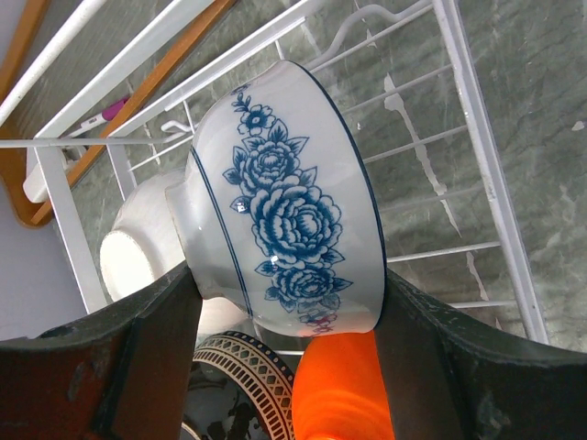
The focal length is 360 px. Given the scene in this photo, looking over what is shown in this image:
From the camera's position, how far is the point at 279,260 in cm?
11.1

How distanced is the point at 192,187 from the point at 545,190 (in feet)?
0.561

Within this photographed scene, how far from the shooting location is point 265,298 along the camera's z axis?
0.392 ft

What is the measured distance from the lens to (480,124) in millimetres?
145

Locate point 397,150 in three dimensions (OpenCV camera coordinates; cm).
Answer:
(6.3, -4.3, 21.6)

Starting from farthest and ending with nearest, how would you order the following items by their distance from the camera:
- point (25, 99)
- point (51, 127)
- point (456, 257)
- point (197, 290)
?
point (25, 99) → point (51, 127) → point (456, 257) → point (197, 290)

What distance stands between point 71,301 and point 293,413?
18.22 inches

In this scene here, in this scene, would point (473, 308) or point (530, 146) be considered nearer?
point (530, 146)

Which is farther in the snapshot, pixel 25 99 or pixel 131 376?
pixel 25 99

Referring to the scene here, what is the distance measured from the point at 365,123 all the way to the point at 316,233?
0.456 feet

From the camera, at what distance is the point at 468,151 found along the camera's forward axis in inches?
7.67

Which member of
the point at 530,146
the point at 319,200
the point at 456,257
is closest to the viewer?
the point at 319,200

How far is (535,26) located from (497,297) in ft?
0.458

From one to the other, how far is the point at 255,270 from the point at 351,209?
3.6cm

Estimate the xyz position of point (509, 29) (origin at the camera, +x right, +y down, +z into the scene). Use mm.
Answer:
(106, -94, 174)

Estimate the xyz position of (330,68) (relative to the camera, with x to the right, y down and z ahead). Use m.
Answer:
(0.024, -0.099, 0.229)

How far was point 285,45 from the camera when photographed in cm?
24.4

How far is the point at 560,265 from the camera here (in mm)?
182

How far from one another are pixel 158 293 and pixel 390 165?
0.532 feet

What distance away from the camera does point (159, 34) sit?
0.530ft

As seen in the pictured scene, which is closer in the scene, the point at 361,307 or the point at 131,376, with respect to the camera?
the point at 131,376

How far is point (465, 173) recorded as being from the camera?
0.649 feet

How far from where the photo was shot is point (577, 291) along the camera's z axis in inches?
7.09
